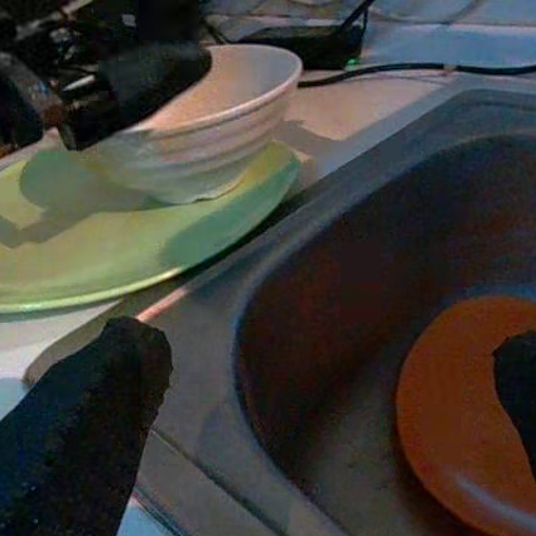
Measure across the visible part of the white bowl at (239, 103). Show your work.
Real size: about 13.2 cm
Endpoints: (134, 188), (297, 57)
Size in pixels = sqrt((297 - 134)^2 + (188 - 57)^2) = 209 px
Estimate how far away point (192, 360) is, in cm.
21.9
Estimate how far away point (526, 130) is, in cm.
36.6
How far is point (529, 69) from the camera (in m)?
0.43
